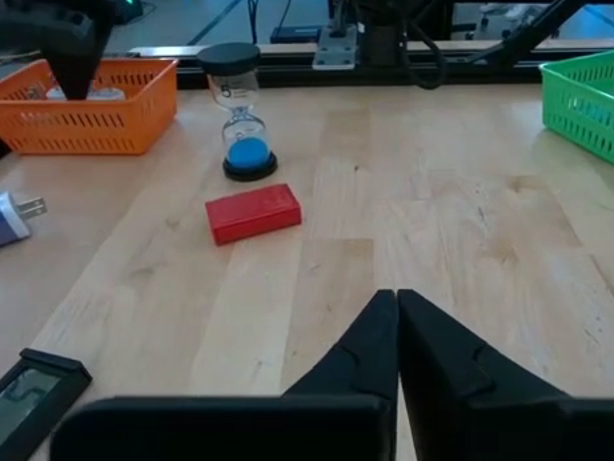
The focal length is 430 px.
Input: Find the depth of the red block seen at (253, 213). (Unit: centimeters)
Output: About 30 cm
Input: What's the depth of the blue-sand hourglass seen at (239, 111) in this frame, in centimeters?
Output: About 33 cm
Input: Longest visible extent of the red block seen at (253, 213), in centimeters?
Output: About 6 cm
